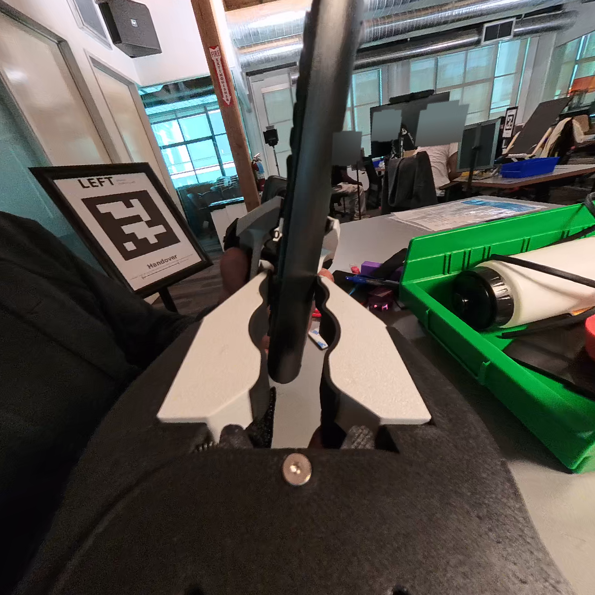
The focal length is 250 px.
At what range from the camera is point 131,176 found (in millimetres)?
621

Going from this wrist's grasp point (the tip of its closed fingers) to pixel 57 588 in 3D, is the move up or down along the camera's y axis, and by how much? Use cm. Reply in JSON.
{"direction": "down", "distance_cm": 5.9}

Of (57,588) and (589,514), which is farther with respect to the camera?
(589,514)

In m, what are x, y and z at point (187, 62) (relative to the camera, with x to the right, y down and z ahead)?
(-1.449, -3.101, 3.293)

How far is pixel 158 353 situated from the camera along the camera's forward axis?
1.223 ft

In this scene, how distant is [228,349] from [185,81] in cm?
517.4

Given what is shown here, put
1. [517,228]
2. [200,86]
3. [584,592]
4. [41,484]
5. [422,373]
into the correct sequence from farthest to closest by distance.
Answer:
[200,86] > [517,228] > [41,484] > [584,592] > [422,373]

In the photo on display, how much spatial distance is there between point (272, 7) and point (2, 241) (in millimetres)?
4832

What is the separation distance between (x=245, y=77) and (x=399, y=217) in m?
5.407

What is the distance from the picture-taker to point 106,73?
2821 millimetres

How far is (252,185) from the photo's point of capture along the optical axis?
281.3 cm

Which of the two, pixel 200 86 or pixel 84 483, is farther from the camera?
pixel 200 86

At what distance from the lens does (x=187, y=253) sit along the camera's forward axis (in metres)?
0.674

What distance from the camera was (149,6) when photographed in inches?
119.66

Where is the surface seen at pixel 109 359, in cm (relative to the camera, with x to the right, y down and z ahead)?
(-20.4, 6.8, 27.0)

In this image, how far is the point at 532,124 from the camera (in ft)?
7.378

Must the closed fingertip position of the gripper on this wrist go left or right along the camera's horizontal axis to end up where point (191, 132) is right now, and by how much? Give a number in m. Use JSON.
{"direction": "left", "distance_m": 1.909}

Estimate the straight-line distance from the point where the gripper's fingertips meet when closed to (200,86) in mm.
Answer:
5145

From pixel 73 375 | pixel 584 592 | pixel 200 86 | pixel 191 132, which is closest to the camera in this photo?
pixel 584 592

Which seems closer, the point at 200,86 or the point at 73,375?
the point at 73,375

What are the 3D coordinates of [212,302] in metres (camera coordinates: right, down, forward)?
(-0.854, 0.054, 2.496)

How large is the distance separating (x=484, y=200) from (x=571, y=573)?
87.1 cm

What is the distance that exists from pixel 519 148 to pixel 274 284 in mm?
3280

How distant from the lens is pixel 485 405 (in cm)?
20.4

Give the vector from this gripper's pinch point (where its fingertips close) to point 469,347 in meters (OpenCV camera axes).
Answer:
(0.140, 0.055, 0.047)

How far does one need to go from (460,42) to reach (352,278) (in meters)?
6.857

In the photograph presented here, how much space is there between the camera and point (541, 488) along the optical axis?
152 mm
